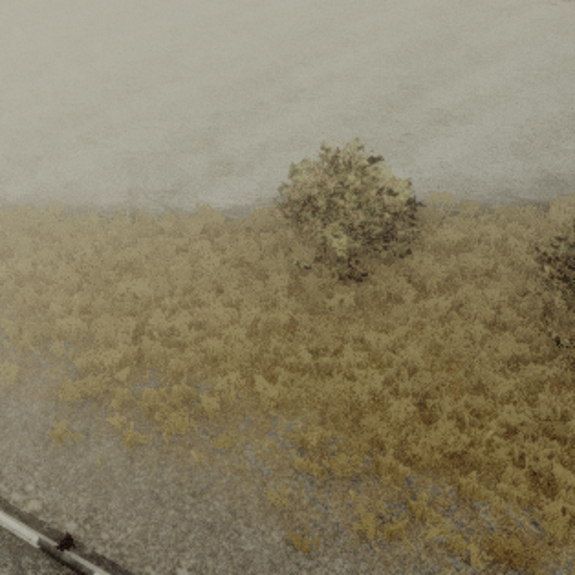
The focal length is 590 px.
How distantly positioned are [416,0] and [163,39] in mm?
12065

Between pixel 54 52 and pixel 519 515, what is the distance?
82.9ft

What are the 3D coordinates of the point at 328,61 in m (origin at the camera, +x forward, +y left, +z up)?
(22.94, -1.55, 9.04)

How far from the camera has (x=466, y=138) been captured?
60.0 ft

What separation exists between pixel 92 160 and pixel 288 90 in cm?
774

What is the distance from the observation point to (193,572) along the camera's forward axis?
8878 mm

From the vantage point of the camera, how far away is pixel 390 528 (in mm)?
9156

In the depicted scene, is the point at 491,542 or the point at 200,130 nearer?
the point at 491,542

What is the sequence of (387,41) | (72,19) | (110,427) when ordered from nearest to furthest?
(110,427) < (387,41) < (72,19)

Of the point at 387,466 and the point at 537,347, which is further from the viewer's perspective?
the point at 537,347

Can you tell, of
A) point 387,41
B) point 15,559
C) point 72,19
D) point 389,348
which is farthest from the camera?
point 72,19

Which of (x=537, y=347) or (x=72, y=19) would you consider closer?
(x=537, y=347)

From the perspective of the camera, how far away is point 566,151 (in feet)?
57.6

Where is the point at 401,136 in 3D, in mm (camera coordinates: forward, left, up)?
(18485, -3451, 4763)

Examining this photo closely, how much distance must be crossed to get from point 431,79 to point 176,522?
58.5 ft

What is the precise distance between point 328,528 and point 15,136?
16.7m

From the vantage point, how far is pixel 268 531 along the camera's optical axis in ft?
30.6

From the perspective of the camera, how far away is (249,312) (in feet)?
39.9

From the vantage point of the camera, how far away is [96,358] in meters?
11.3

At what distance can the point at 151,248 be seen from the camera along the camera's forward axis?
1394cm

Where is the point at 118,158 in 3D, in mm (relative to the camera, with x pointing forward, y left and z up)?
(17914, 5463, 4159)

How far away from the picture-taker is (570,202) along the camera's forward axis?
15.2 m

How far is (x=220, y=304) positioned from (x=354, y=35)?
17.2 meters
